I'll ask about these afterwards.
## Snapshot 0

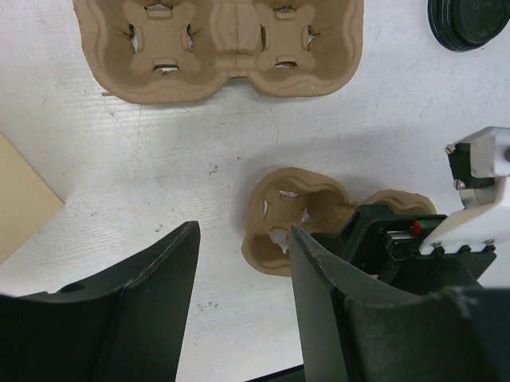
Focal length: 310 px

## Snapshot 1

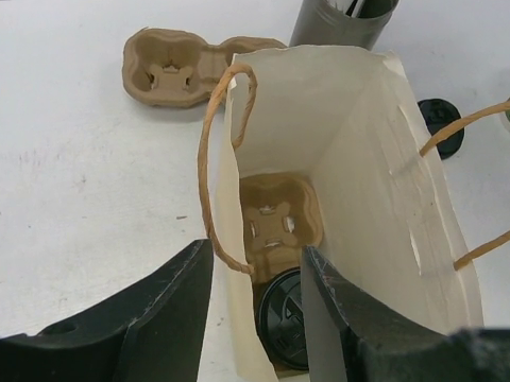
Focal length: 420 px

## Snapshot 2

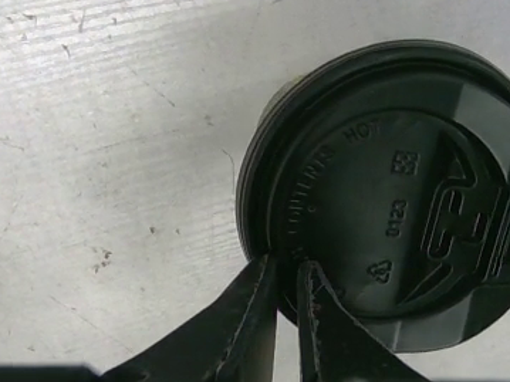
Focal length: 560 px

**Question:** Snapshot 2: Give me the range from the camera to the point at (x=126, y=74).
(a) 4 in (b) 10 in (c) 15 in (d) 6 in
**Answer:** b

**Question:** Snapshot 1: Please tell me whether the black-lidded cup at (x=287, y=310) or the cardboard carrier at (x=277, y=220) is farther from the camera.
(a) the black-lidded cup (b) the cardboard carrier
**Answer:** b

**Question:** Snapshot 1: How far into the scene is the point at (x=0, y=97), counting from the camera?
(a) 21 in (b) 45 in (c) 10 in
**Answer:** a

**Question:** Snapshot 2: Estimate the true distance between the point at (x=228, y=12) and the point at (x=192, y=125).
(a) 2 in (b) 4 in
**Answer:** a

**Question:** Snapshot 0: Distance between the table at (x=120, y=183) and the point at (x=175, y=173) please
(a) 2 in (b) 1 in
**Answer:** a

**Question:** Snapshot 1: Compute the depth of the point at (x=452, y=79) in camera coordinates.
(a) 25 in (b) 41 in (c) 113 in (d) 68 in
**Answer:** a

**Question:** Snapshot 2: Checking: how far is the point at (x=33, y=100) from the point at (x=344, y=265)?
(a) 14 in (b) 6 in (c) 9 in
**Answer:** b

